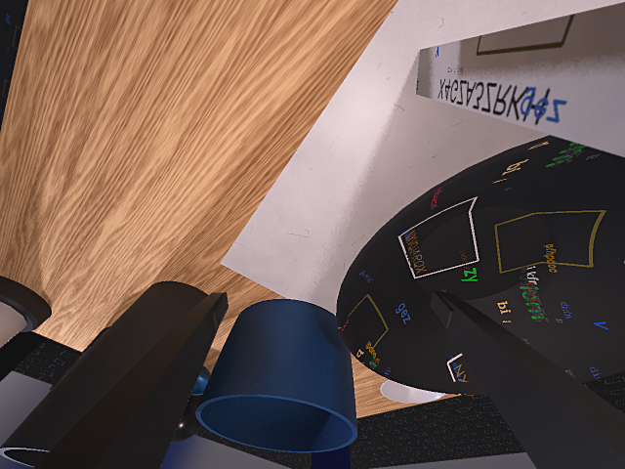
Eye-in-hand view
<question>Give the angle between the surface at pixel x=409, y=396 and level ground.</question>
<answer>Approx. 50°.</answer>
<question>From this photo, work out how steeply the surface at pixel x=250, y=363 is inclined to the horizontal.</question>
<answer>Approx. 89°.</answer>
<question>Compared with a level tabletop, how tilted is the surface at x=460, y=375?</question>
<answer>Approx. 45°.</answer>
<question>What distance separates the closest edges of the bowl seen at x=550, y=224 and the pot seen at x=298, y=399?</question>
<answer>Approx. 26 mm.</answer>
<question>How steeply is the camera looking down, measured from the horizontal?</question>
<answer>Approx. 55°.</answer>
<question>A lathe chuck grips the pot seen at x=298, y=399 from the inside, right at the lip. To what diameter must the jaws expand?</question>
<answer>Approx. 142 mm.</answer>
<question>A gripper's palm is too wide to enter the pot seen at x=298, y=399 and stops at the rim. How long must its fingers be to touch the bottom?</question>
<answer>Approx. 92 mm.</answer>
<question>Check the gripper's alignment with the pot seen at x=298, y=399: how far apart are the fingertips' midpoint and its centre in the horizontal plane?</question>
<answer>Approx. 198 mm.</answer>
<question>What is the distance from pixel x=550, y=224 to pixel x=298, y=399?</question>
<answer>Approx. 229 mm.</answer>
